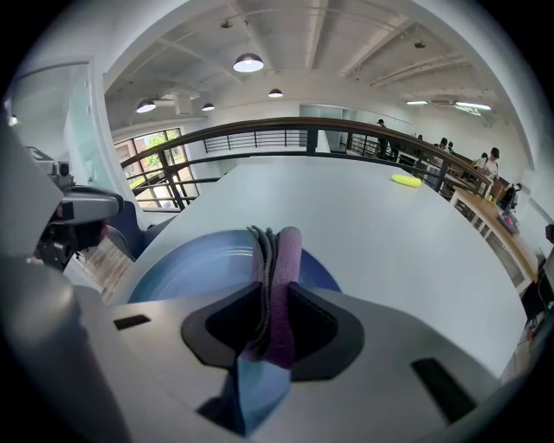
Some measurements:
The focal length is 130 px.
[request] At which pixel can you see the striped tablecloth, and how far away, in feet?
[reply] I can't find the striped tablecloth in this picture.
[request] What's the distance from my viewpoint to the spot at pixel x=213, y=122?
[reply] 16.9 ft
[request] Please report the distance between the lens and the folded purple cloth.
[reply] 0.4 ft
